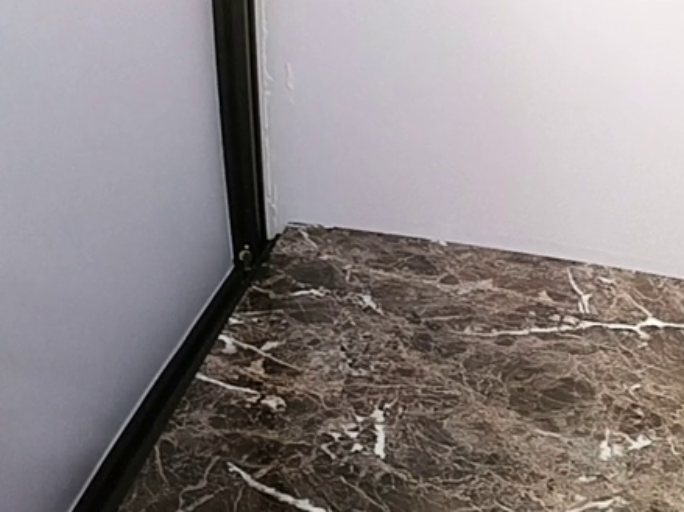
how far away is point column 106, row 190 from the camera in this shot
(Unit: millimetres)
around 314 millimetres
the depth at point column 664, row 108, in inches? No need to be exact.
around 16 inches
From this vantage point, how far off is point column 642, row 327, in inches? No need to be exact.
around 16 inches
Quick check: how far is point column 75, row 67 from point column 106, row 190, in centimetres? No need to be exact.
around 8 centimetres
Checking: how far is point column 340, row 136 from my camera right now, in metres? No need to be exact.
around 0.50 metres
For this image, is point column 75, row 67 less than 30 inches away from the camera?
yes
